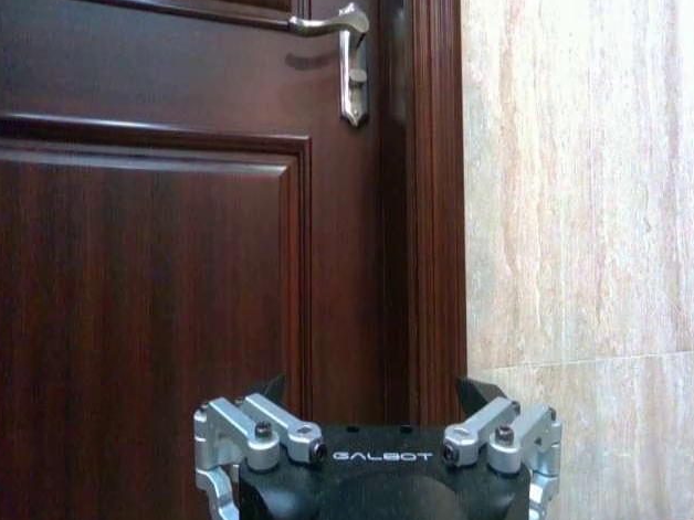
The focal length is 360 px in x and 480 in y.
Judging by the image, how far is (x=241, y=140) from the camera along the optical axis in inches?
21.33

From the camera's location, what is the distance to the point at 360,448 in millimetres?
147

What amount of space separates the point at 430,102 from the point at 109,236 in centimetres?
45.7

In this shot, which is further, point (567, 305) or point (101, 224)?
point (567, 305)

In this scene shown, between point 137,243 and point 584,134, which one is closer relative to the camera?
point 137,243

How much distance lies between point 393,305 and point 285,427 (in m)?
0.397

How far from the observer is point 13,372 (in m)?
0.468

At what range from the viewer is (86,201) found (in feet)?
1.613

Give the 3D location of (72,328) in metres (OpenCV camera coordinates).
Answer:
(-0.366, 0.069, 0.485)

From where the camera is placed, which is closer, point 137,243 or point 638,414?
point 137,243

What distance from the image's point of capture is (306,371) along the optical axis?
21.94 inches

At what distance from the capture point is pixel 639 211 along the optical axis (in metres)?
0.588

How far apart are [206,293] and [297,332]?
0.140 metres

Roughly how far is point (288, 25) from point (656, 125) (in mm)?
617

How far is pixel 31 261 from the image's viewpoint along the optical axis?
47.4cm

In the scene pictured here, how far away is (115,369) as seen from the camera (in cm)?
49.8

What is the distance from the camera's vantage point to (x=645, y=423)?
1.898 ft

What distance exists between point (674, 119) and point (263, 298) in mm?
719

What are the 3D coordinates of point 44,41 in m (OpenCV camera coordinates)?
(-0.398, -0.216, 0.486)

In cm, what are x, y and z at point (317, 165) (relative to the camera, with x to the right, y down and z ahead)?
(-4.7, -11.1, 56.9)

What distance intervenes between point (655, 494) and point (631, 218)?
0.338 metres
